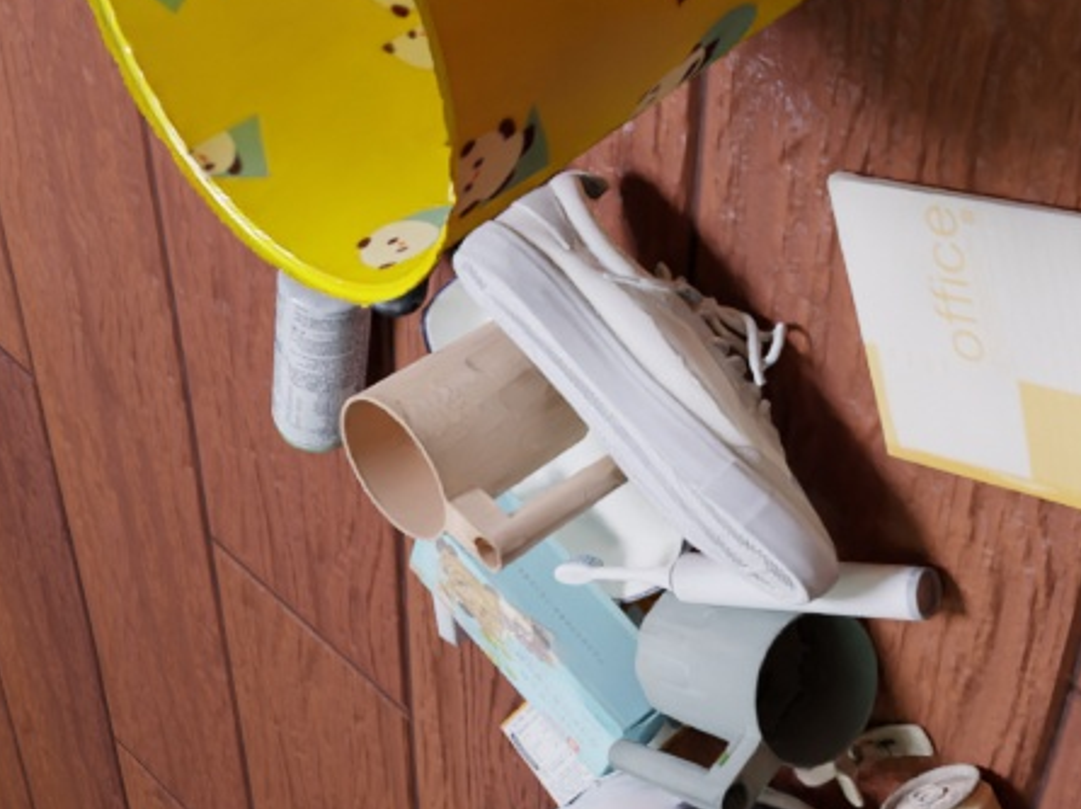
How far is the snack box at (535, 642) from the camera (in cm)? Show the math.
Edge pixels: (445, 536), (649, 740)
Real size ≈ 16.2 cm
Apparent size = √((649 - 445)² + (740 - 536)²) = 288 px
Focal length ≈ 2220 px
Depth = focal length · real size / apparent size = 2220 · 16.2 / 288 = 124.9 cm
